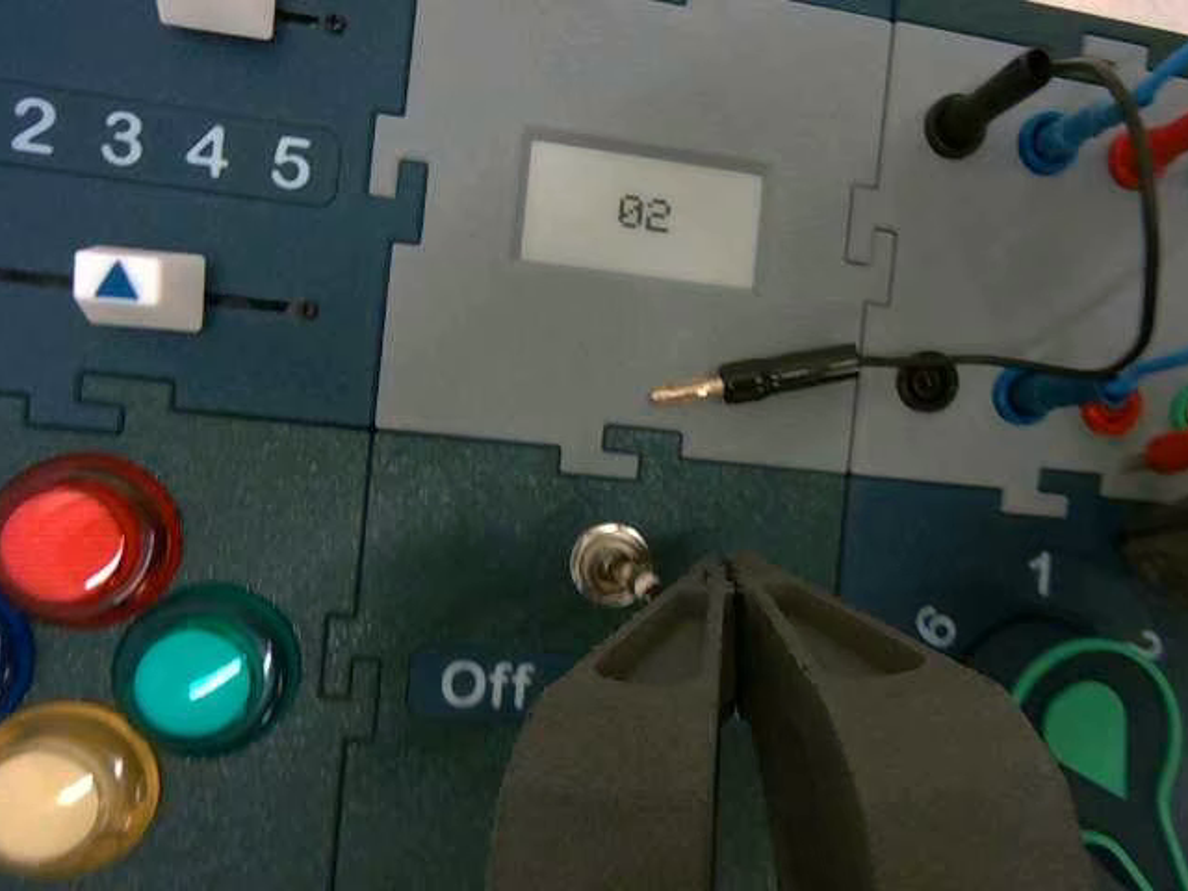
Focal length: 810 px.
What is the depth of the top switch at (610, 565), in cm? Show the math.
Real size: about 1.9 cm
Opposite edges: (598, 523), (623, 605)
Size in the image = sqrt((623 - 598)^2 + (605 - 523)^2) = 86 px
Distance from the camera = focal length * real size / size in the image = 810 * 1.9 / 86 = 17.9 cm
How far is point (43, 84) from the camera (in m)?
0.151
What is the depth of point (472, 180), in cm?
16.6
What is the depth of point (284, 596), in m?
0.162
